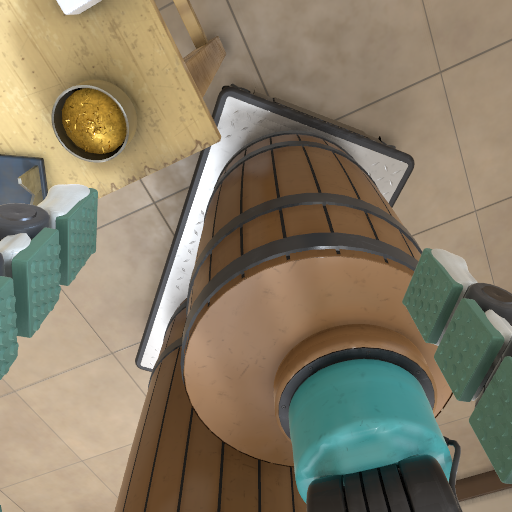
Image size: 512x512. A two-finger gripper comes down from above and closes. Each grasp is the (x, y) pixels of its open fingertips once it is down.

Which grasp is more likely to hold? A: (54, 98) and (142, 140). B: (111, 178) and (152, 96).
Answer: A

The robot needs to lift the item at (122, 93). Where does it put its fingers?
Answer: [[65, 74], [131, 158]]

